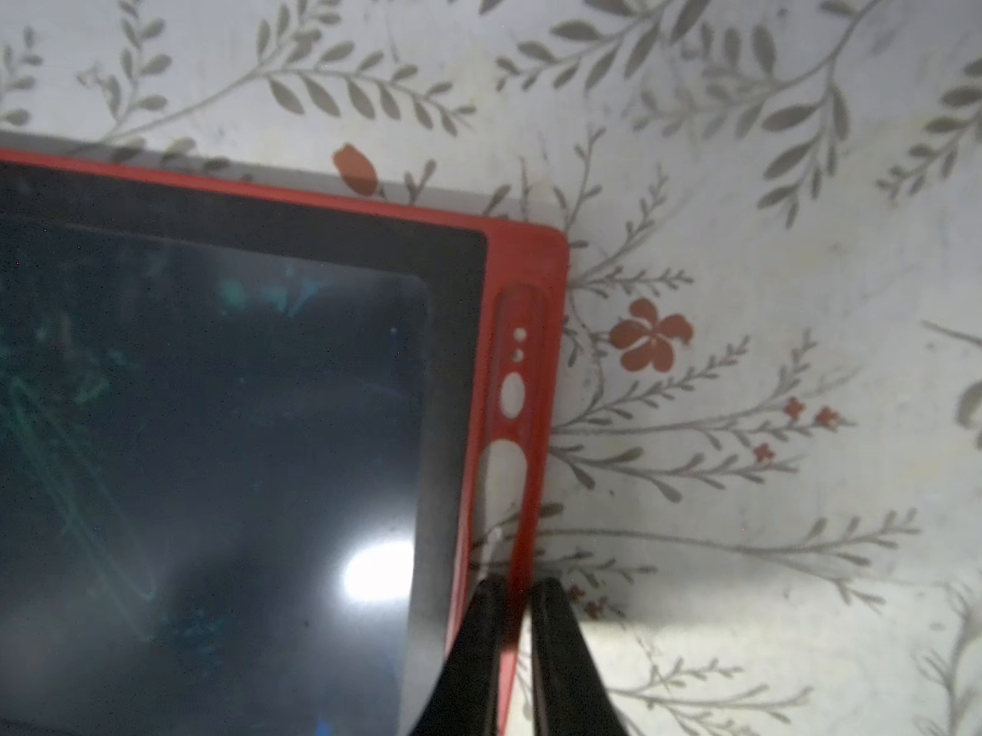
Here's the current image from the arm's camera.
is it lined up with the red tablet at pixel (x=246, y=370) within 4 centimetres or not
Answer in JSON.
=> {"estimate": false}
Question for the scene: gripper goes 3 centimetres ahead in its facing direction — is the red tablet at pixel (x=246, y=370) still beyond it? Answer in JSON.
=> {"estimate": false}
